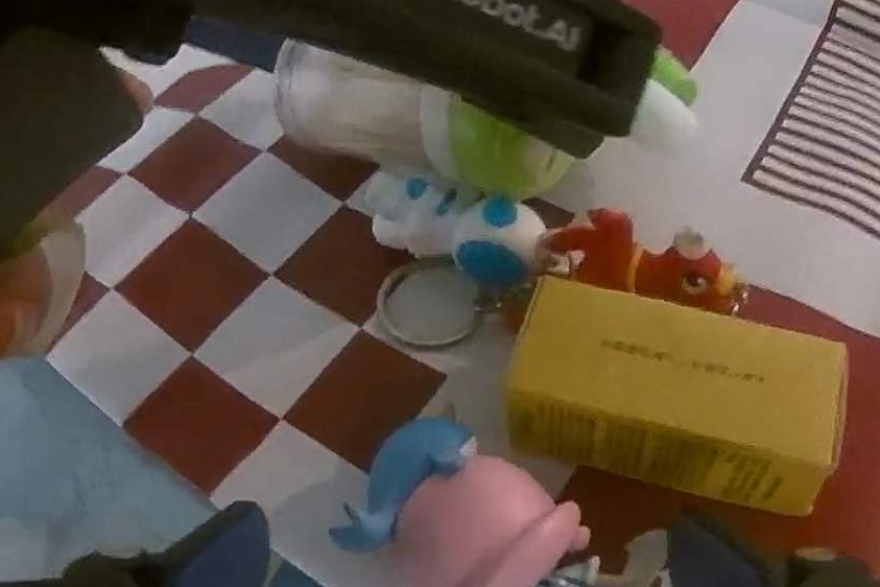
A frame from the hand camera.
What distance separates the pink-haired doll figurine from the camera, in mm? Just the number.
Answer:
143
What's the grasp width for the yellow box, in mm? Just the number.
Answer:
39
